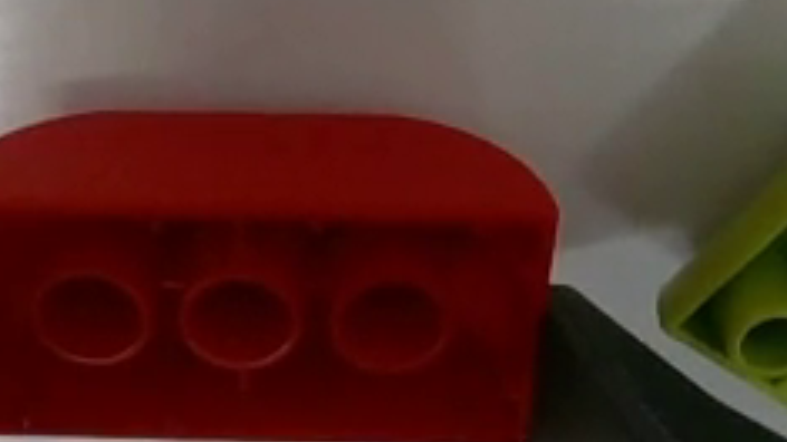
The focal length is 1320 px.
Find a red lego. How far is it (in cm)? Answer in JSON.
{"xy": [276, 279], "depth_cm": 13.1}
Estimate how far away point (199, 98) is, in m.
0.149
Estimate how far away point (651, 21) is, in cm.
14.2
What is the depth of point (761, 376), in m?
0.145
